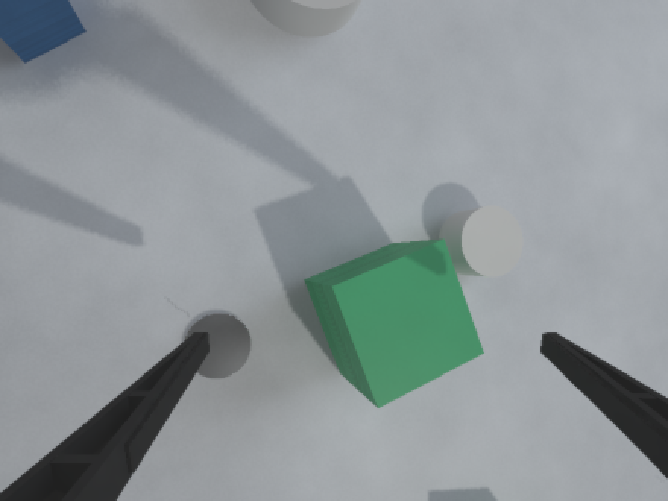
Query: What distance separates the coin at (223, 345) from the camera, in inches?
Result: Roughly 5.8 inches from the viewpoint.
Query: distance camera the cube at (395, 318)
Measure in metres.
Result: It's roughly 0.126 metres from the lens.
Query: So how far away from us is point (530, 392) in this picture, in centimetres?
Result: I'd say 18.6 centimetres.
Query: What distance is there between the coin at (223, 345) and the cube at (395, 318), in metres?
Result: Around 0.063 metres.
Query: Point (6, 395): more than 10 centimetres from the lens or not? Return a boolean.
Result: true
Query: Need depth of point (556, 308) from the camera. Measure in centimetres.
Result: The depth is 19.1 centimetres.
